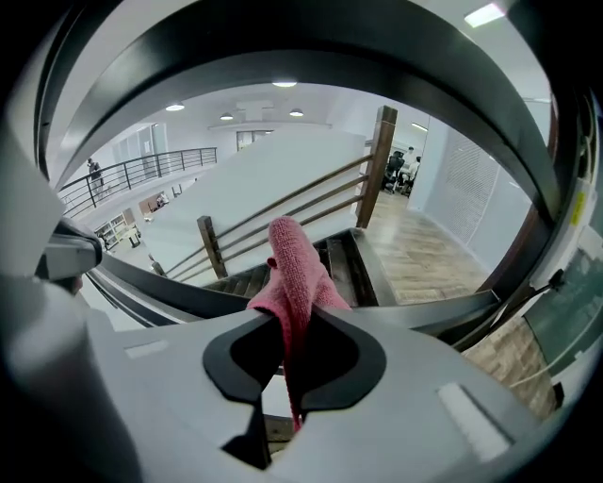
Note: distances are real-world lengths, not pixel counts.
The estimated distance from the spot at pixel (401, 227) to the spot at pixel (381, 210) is 0.52 m.
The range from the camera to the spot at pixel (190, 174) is 4.65 m.
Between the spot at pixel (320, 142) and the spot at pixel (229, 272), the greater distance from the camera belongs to the spot at pixel (229, 272).
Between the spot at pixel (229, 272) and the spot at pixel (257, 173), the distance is 1.59 m.
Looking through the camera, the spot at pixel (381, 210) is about 2.00 m away.
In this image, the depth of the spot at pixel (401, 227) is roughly 1.57 m.
